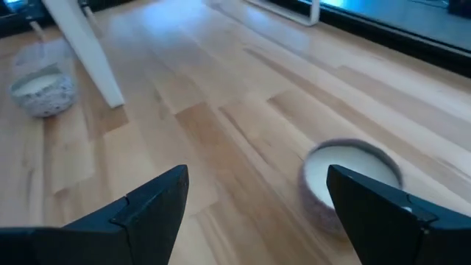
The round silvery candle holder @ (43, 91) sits 11 inches from the gripper's fingertips.
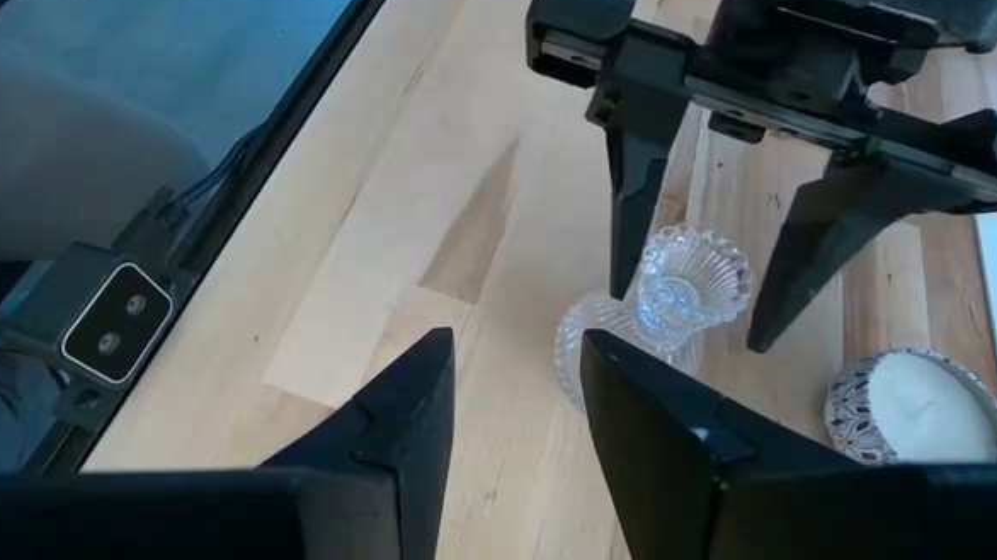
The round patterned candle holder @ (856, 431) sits 8 inches from the gripper's fingertips.
